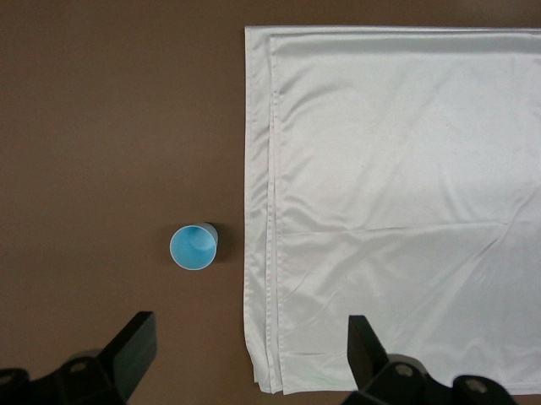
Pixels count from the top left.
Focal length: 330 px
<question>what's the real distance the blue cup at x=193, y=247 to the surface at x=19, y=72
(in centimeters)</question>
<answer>43.7 cm</answer>
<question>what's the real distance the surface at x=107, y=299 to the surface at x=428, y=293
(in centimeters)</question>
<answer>62.7 cm</answer>
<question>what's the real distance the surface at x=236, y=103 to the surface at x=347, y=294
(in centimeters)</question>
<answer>41.9 cm</answer>
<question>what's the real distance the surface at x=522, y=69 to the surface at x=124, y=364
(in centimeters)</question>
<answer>74.6 cm</answer>
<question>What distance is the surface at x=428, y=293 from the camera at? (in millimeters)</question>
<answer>639 mm</answer>
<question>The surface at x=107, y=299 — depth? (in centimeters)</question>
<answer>63.6 cm</answer>
